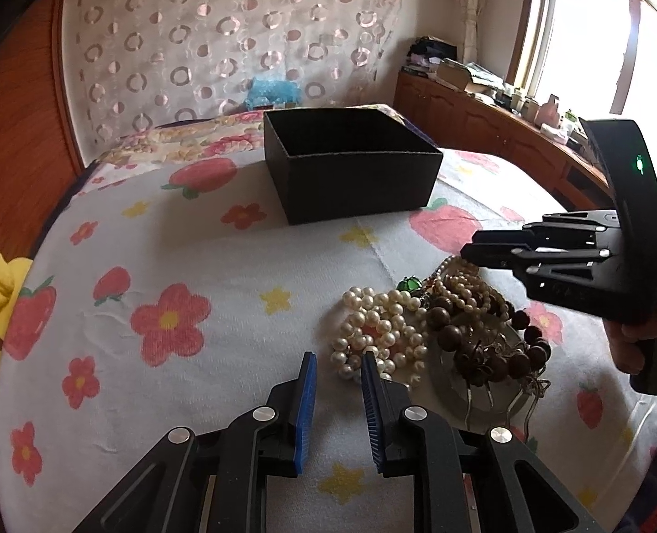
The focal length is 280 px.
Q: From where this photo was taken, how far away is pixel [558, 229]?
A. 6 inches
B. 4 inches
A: A
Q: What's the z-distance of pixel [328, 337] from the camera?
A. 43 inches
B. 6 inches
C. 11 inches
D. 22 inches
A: B
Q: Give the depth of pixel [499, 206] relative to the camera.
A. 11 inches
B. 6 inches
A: A
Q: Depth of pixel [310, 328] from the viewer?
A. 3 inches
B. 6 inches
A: B
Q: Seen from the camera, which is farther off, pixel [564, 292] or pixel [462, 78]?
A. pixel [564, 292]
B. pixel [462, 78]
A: B
